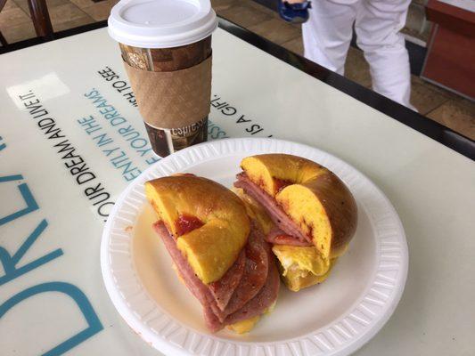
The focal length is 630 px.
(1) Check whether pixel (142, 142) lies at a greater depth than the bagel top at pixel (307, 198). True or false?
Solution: True.
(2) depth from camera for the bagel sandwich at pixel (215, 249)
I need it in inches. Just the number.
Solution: 15.8
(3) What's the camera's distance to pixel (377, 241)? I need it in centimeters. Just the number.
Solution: 45.6
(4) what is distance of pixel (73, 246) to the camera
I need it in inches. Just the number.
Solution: 19.0
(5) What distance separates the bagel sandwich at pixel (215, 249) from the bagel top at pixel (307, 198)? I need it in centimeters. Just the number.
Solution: 7.0
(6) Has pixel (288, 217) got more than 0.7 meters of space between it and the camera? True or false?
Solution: False.
